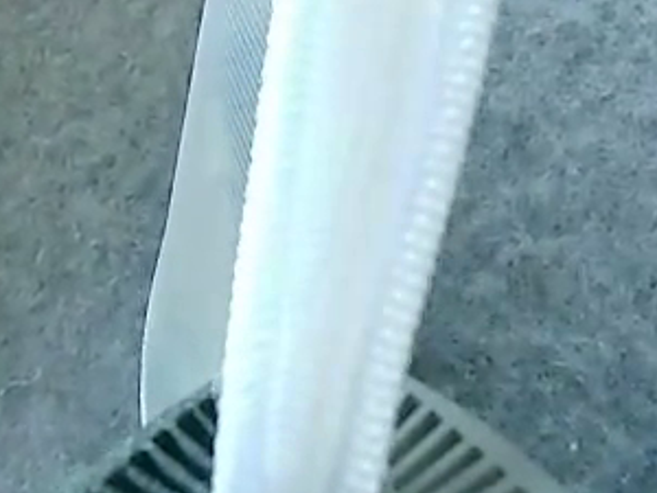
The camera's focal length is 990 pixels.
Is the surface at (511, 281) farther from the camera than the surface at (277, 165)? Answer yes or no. yes
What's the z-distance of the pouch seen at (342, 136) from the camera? roughly 8.9 cm
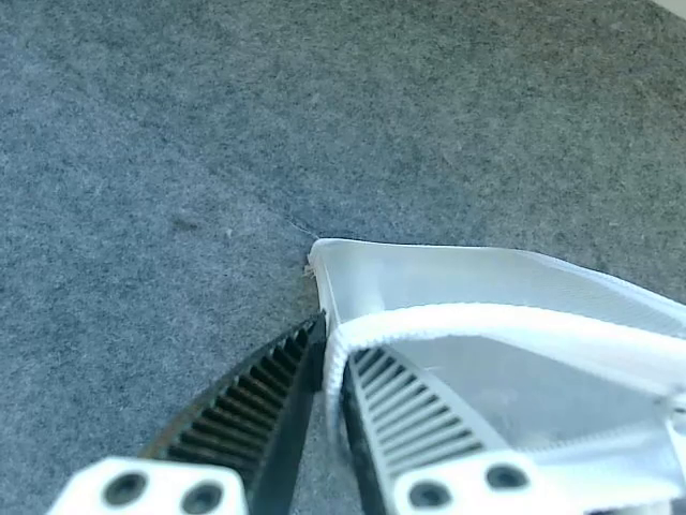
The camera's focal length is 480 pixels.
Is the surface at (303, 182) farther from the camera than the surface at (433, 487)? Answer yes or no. yes
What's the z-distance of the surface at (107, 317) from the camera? roughly 29.6 cm
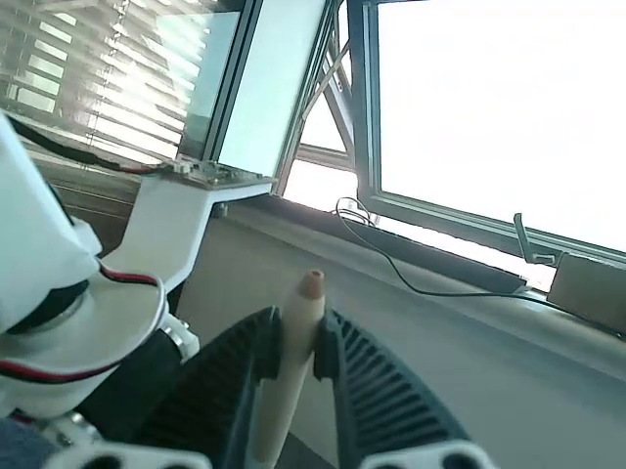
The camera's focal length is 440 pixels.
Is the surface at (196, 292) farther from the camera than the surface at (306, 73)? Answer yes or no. no
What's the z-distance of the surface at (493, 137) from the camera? roughly 80.4 cm
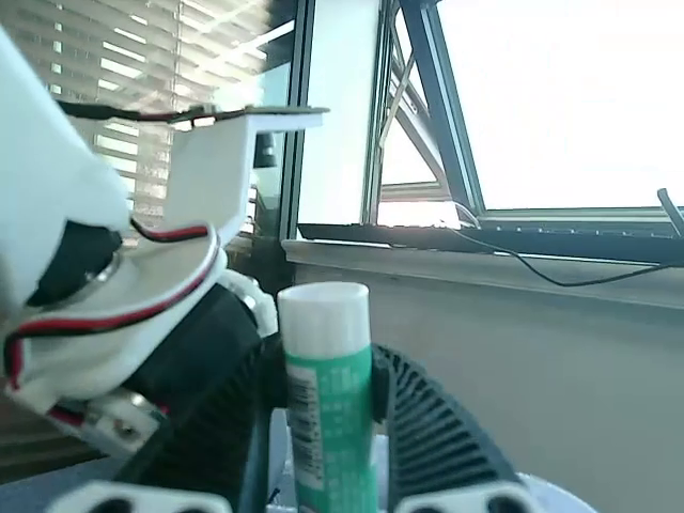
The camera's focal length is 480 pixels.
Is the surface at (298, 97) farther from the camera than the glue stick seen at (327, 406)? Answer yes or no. yes
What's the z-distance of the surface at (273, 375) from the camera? roughly 11.1 cm
